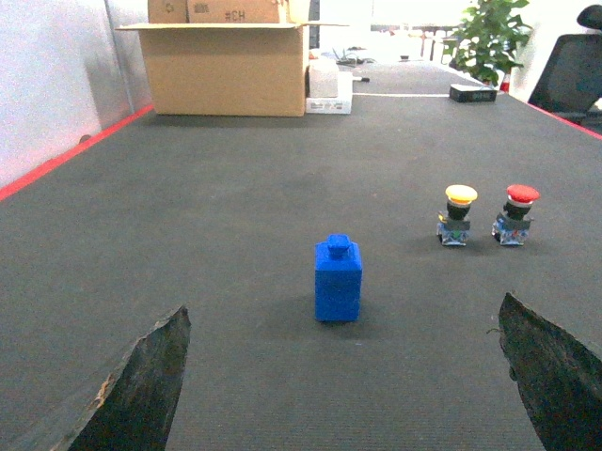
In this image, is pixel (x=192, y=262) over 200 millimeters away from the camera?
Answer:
Yes.
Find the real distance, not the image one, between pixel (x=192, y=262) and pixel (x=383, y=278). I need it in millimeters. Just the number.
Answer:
245
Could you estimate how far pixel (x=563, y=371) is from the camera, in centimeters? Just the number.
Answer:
7.8
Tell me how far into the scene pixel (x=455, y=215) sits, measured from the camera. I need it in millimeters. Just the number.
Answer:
503
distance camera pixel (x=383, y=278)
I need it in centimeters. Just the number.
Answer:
46.2
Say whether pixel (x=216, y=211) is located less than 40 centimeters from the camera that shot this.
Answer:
No.
